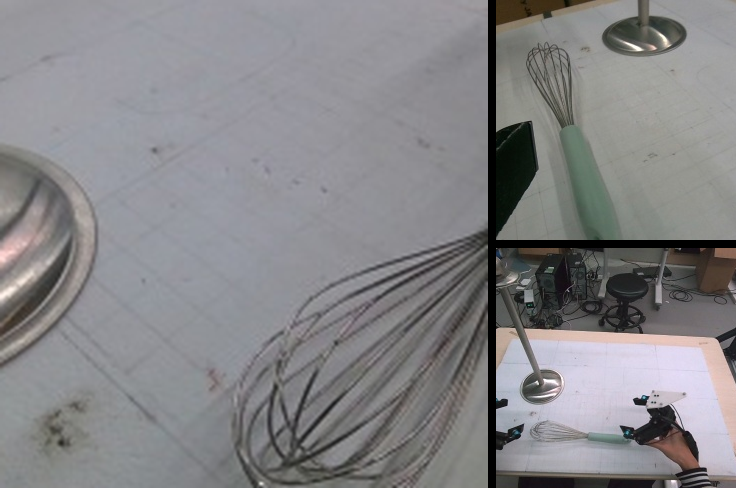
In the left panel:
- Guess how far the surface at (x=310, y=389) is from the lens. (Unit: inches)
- 8.9 in from the camera.
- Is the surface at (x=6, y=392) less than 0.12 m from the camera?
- No
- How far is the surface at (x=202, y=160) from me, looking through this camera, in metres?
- That's 0.312 m.
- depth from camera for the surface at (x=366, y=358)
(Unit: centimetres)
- It's 23.6 cm away.
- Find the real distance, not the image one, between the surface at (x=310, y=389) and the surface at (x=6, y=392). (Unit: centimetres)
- Approximately 10.9 cm.
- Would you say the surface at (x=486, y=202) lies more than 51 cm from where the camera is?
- No
